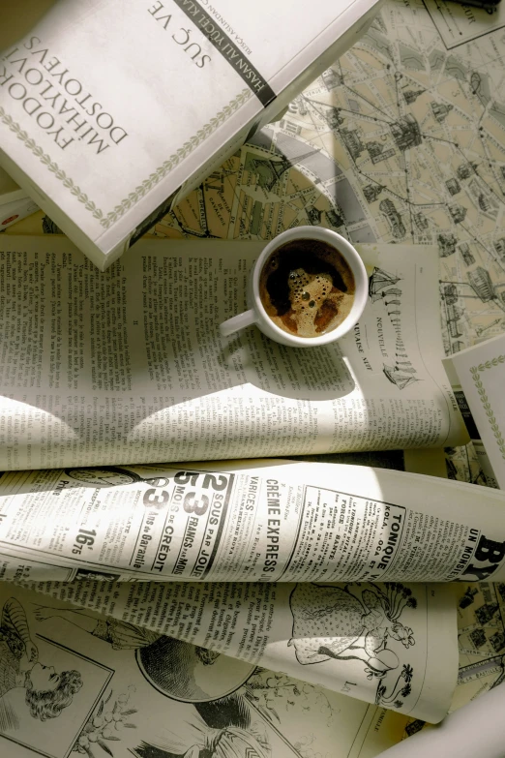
Question: Is pixel (438, 527) less than 80 centimetres out from the lens? Return JSON.
Answer: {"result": true}

Question: I need the actual distance from the newspaper page located at (303, 632) to pixel (83, 526), not the on-screen one. Answer in centimeters. Return JSON.
Answer: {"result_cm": 16.5}

Question: Using depth, how far is pixel (490, 499) from pixel (158, 297)? Answer in centimeters. Return JSON.
Answer: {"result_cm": 25.8}

Question: What's the range from the camera to the newspaper page located at (303, 632)? Answer in centimeters. Return JSON.
Answer: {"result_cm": 53.0}

Question: Which object, pixel (83, 526) or pixel (158, 297), has more distance to the camera? Return JSON.
Answer: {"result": "pixel (158, 297)"}

Question: Quick sanity check: pixel (490, 499) more than 21 centimetres out from the camera? Return JSON.
Answer: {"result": true}

